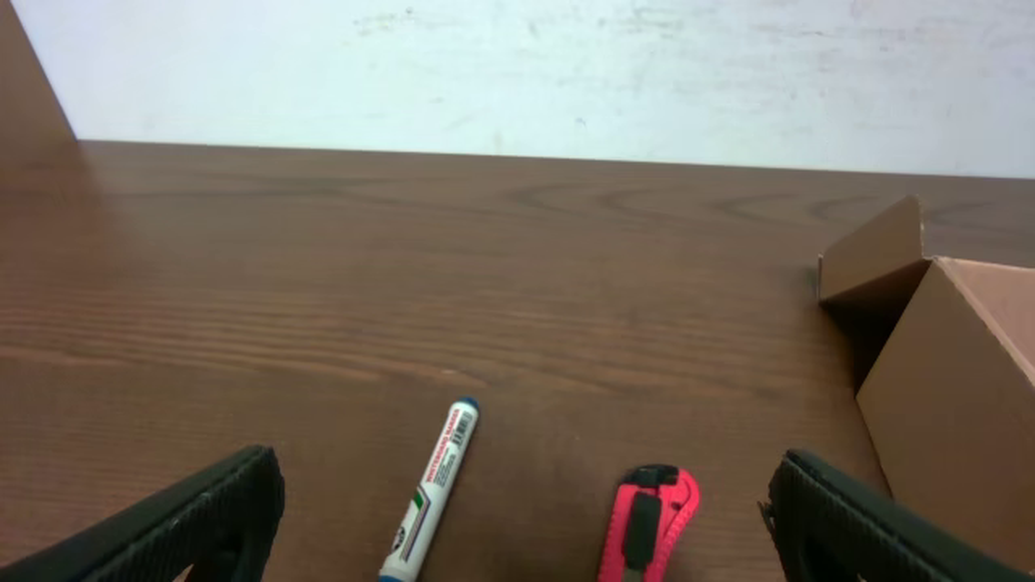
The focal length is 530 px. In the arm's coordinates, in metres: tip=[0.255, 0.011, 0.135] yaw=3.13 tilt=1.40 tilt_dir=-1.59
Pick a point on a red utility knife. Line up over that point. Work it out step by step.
Red utility knife: pixel (659, 493)
Spot straight below the gripper: below the picture
Error right in the picture ≈ 0.070 m
Error up in the picture ≈ 0.087 m
Picture right, in the arm's axes = (cos(yaw), sin(yaw)) = (cos(3.13), sin(3.13)) = (-1.000, 0.012)
Picture up, in the arm's axes = (-sin(yaw), cos(yaw)) = (-0.012, -1.000)
Move = error right × picture right + error up × picture up = 0.070 × (-1.000, 0.012) + 0.087 × (-0.012, -1.000) = (-0.071, -0.086) m
Target = tip + move = (0.255, 0.011) + (-0.071, -0.086) = (0.184, -0.075) m
Length of the move = √((-0.071)² + (-0.086)²) = 0.112 m
Lined up before the move (within 0.02 m)? 0.112 ≥ 0.02, so no
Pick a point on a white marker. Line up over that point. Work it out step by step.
White marker: pixel (411, 542)
Spot straight below the gripper: below the picture
Error right in the picture ≈ -0.042 m
Error up in the picture ≈ 0.060 m
Picture right, in the arm's axes = (cos(yaw), sin(yaw)) = (cos(3.13), sin(3.13)) = (-1.000, 0.012)
Picture up, in the arm's axes = (-sin(yaw), cos(yaw)) = (-0.012, -1.000)
Move = error right × picture right + error up × picture up = -0.042 × (-1.000, 0.012) + 0.060 × (-0.012, -1.000) = (0.041, -0.061) m
Target = tip + move = (0.255, 0.011) + (0.041, -0.061) = (0.296, -0.050) m
Length of the move = √(0.041² + (-0.061)²) = 0.073 m
Lined up before the move (within 0.02 m)? 0.073 ≥ 0.02, so no
